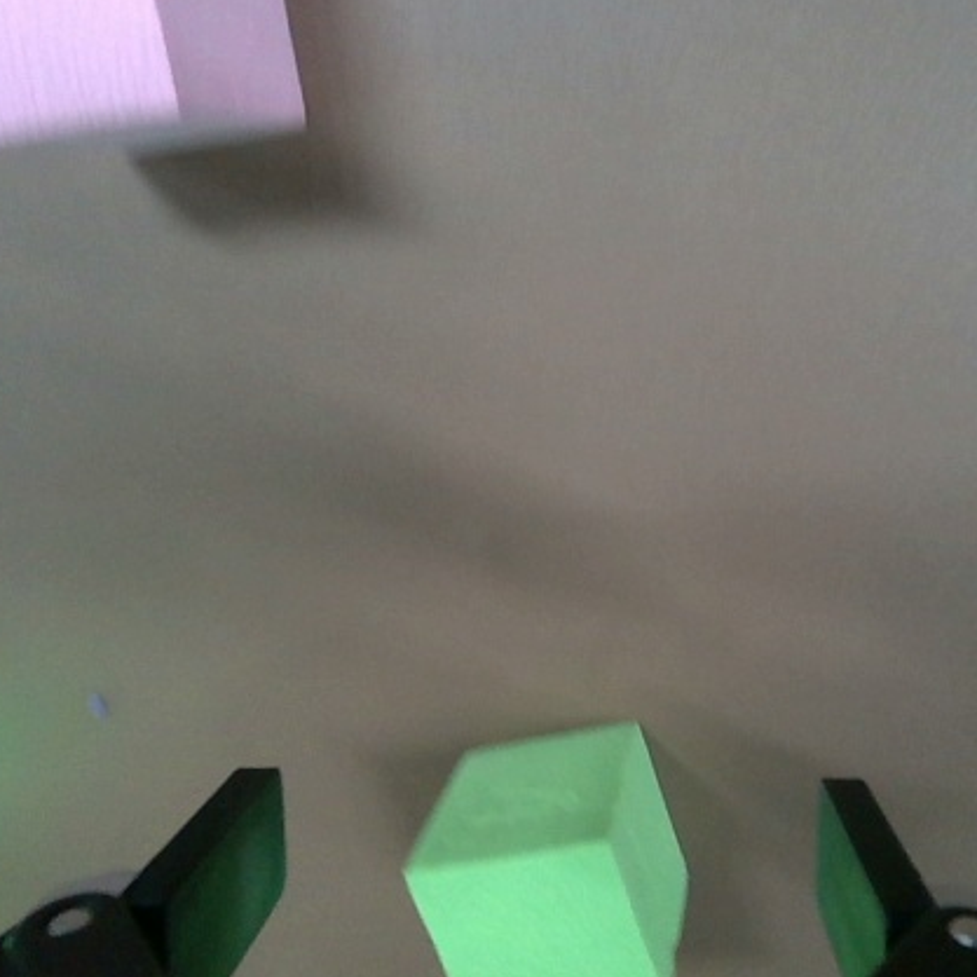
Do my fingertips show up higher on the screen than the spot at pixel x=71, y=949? Yes.
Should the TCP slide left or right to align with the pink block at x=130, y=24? I'd say left.
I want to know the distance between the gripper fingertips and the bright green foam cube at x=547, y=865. About 7.8 centimeters straight-line.
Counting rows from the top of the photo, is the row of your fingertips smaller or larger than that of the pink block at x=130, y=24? The row number is larger for the fingertips.
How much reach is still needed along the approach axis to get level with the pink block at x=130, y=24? 3.6 centimeters from the fingertips.
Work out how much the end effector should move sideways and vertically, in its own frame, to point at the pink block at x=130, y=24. In the gripper frame, pointing the fingers straight at the pink block at x=130, y=24 calls for a shift of 9.0 centimeters left and 15.4 centimeters up.
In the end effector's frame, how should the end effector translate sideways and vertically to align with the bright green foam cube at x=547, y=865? The gripper should go 0.6 centimeters left and 4.3 centimeters down.
